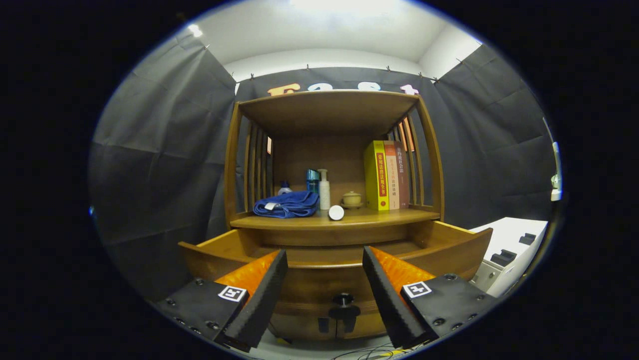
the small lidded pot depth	64.1 cm
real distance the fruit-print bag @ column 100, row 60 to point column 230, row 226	no fruit-print bag in this image
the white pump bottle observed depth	68.3 cm
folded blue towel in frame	yep
